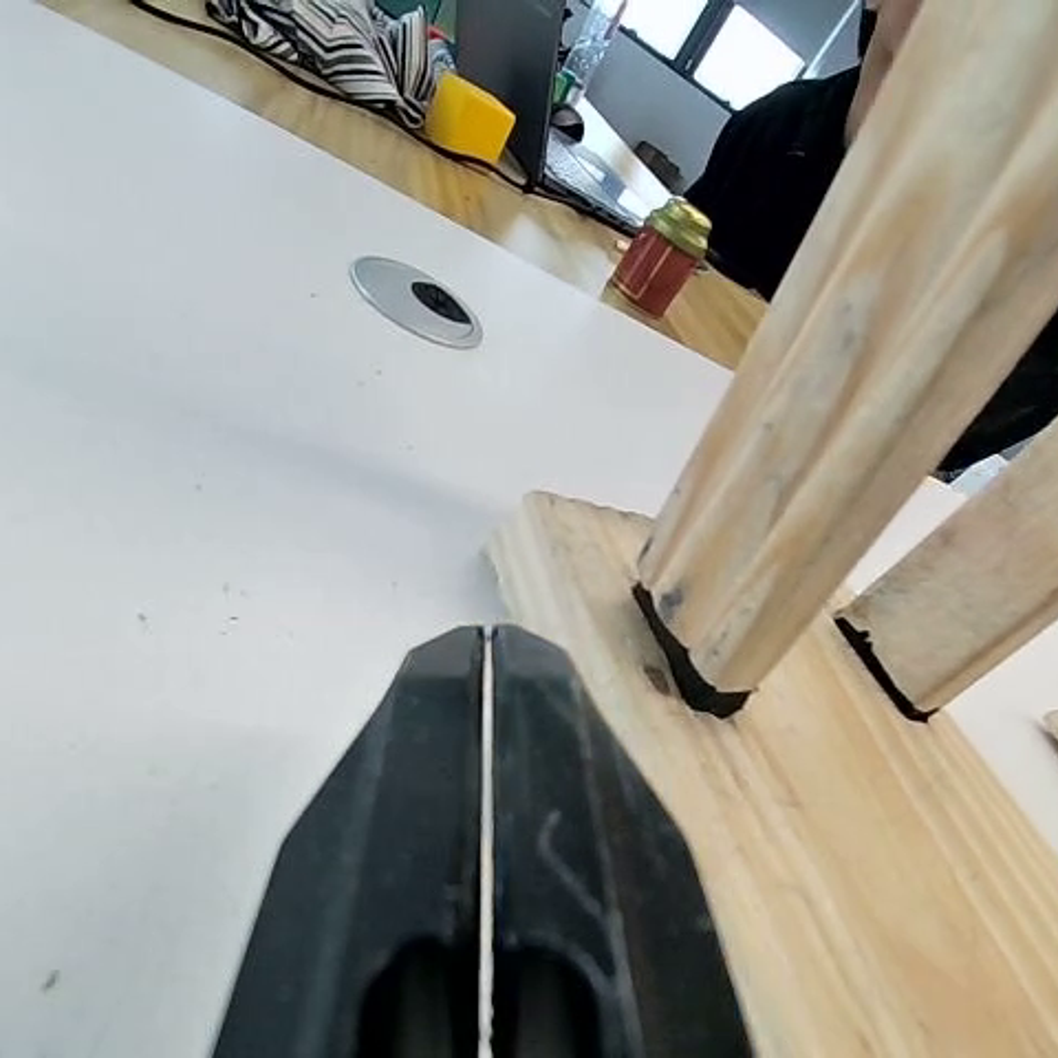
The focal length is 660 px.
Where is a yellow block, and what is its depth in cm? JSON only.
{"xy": [474, 115], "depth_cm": 52.9}
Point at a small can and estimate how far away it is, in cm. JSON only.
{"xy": [655, 230], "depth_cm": 49.6}
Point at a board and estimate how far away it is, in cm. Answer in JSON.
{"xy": [805, 882], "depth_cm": 12.0}
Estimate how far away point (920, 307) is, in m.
0.109
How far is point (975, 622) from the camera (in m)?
0.192
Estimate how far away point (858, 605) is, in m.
0.207
